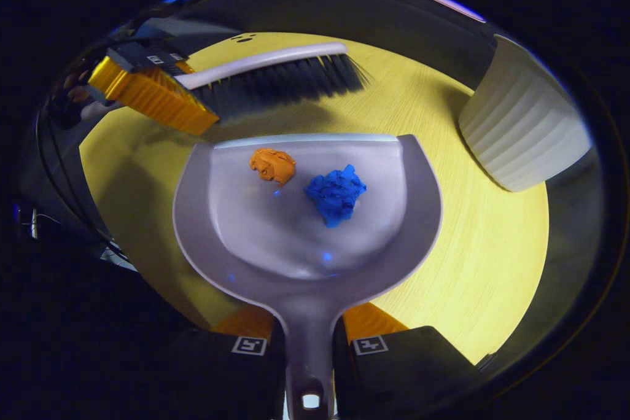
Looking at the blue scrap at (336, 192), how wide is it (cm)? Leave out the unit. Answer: 4.4
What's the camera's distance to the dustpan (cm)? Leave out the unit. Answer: 14.9
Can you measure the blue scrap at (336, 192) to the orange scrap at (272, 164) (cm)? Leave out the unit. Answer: 5.9
